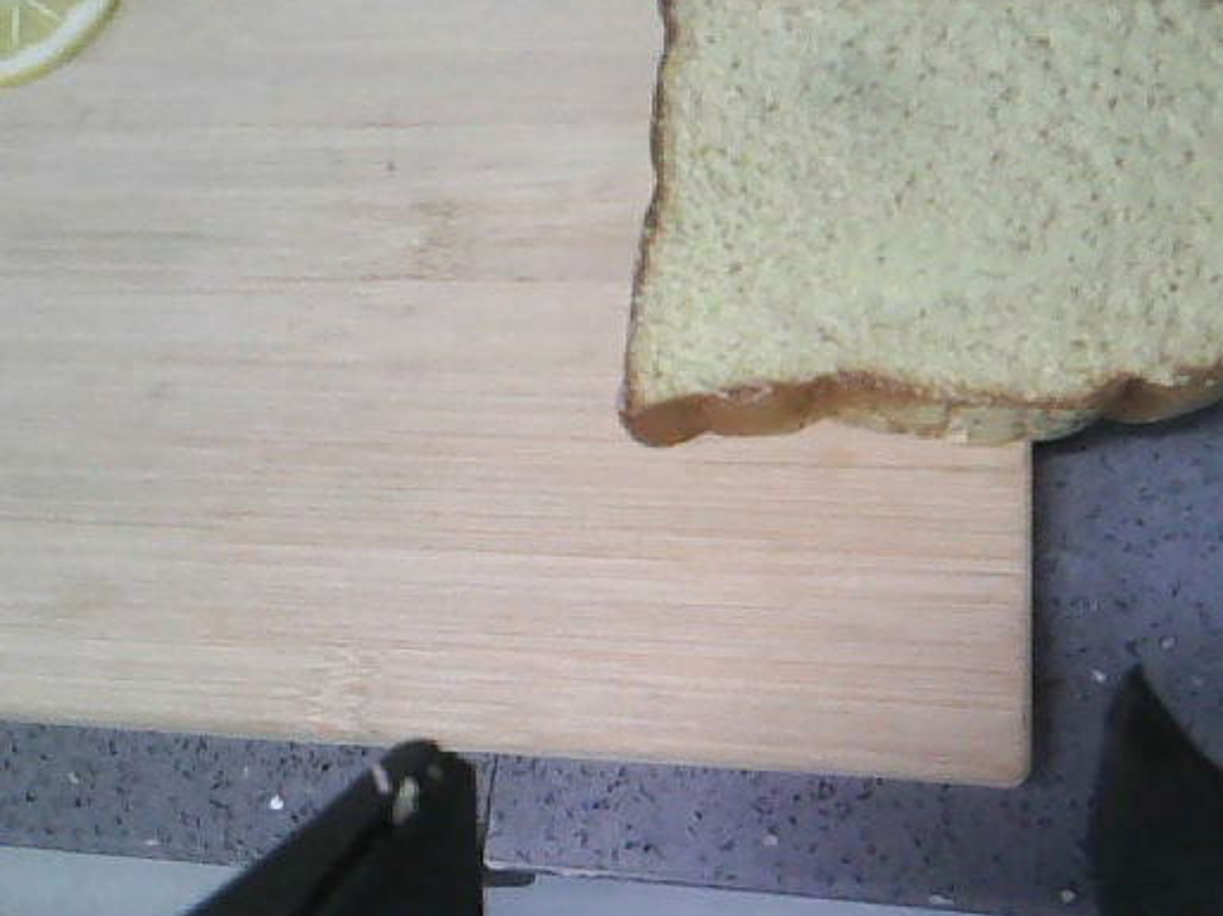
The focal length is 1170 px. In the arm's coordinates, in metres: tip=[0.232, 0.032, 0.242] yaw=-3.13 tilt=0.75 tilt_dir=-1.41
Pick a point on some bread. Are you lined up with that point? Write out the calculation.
Bread: pixel (981, 203)
Spot straight below the gripper: (875, 892)
Offset right in the picture ≈ 0.032 m
Offset up in the picture ≈ 0.137 m
Picture right, in the arm's axes = (cos(yaw), sin(yaw)) = (cos(-3.13), sin(-3.13)) = (-1.000, -0.012)
Picture up, in the arm's axes = (-sin(yaw), cos(yaw)) = (0.012, -1.000)
Move = offset right × picture right + offset up × picture up = 0.032 × (-1.000, -0.012) + 0.137 × (0.012, -1.000) = (-0.030, -0.137) m
New position = tip + move = (0.232, 0.032) + (-0.030, -0.137) = (0.202, -0.105) m
Length of the move = √((-0.030)² + (-0.137)²) = 0.140 m
Lined up (within 0.02 m)? 0.140 ≥ 0.02, so no
